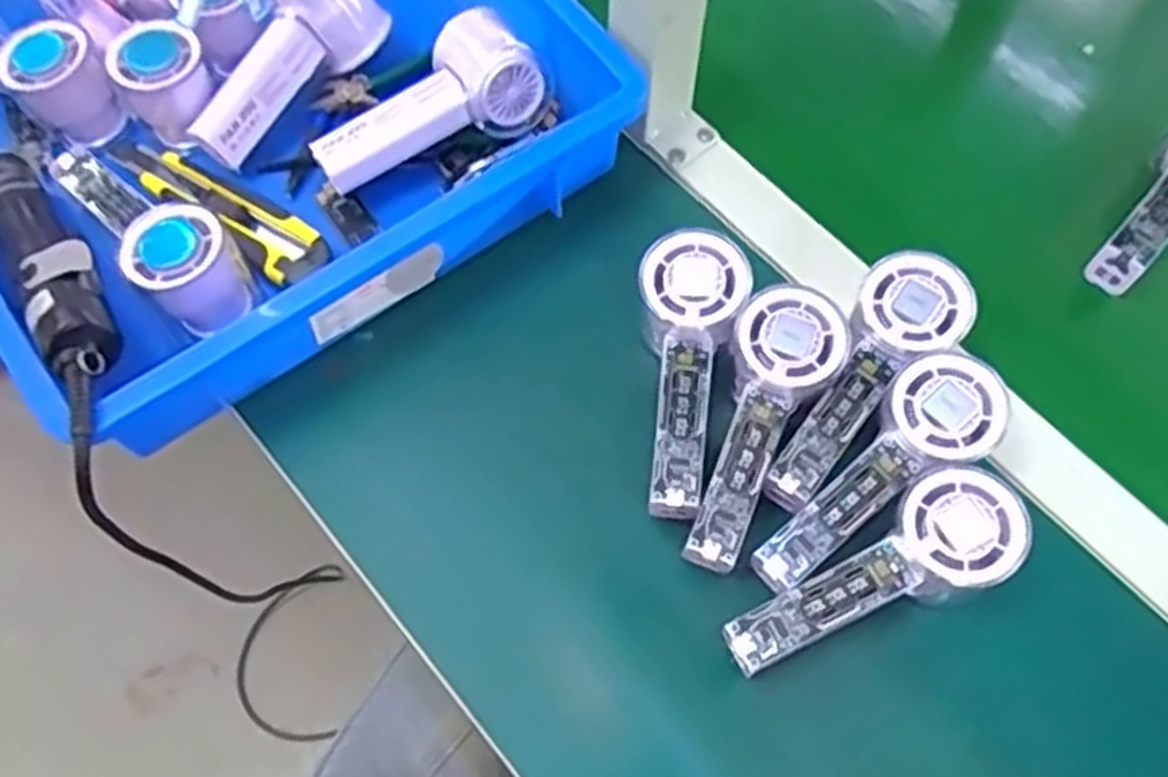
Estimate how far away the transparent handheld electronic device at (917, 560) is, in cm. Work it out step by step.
Edge pixels: (722, 628), (1029, 514)
True size: about 15.8 cm
Size in the image = sqrt((1029 - 722)^2 + (628 - 514)^2) = 327 px
Focal length: about 940 px
Depth = focal length * true size / size in the image = 940 * 15.8 / 327 = 45.4 cm
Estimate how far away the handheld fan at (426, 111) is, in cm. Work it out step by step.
Edge pixels: (338, 193), (515, 36)
True size: about 14.2 cm
Size in the image = sqrt((515 - 338)^2 + (193 - 36)^2) = 237 px
Depth = focal length * true size / size in the image = 940 * 14.2 / 237 = 56.3 cm
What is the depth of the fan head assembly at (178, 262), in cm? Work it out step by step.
Edge pixels: (139, 215), (242, 317)
True size: about 8.0 cm
Size in the image = sqrt((242 - 139)^2 + (317 - 215)^2) = 145 px
Depth = focal length * true size / size in the image = 940 * 8.0 / 145 = 51.9 cm
